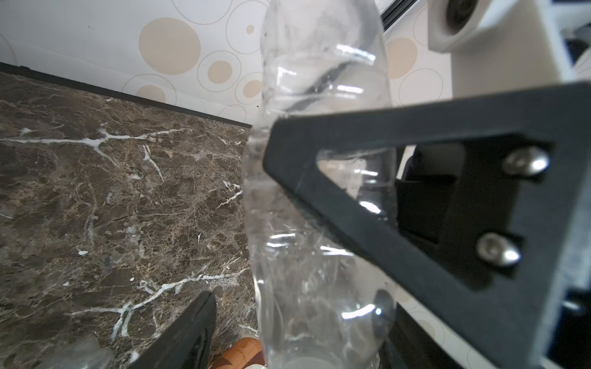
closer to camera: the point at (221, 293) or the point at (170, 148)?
The point at (221, 293)
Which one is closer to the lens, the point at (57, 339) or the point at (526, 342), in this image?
The point at (526, 342)
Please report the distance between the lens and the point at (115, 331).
8.5 inches
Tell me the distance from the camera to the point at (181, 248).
12.1 inches
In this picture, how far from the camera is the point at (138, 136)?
13.7 inches
